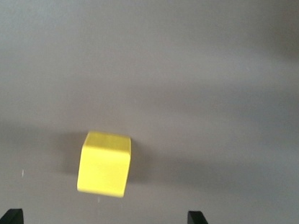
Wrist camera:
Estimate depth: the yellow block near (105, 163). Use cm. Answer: 27.7 cm
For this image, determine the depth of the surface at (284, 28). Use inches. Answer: 11.9 in
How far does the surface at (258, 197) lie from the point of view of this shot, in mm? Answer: 352 mm
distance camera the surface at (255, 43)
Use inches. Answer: 12.0 in
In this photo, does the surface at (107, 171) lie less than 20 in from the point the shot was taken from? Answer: Yes
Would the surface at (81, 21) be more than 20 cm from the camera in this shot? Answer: Yes
